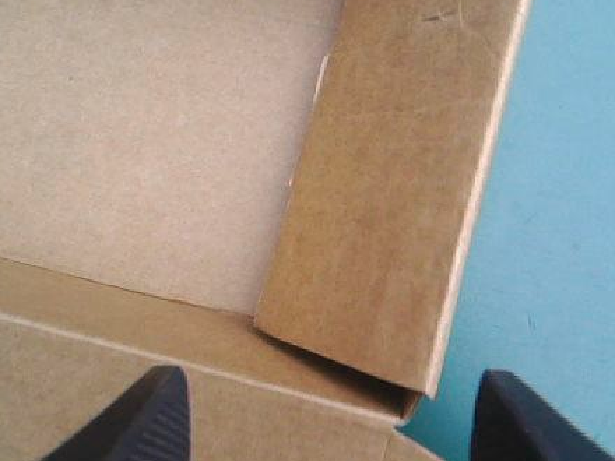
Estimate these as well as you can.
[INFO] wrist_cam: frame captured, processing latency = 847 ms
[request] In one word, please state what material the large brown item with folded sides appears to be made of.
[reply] Cardboard
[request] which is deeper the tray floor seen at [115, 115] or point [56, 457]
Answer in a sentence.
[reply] The tray floor seen at [115, 115] is further away.
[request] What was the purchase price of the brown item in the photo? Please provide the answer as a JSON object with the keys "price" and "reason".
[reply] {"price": null, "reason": "The price cannot be determined from the photo."}
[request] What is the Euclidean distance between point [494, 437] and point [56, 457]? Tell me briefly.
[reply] About 2.5 inches, straight-line.
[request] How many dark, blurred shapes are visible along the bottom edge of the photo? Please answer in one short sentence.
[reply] There are two dark, blurred shapes along the bottom edge.
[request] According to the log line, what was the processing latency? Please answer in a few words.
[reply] It was 847 ms.
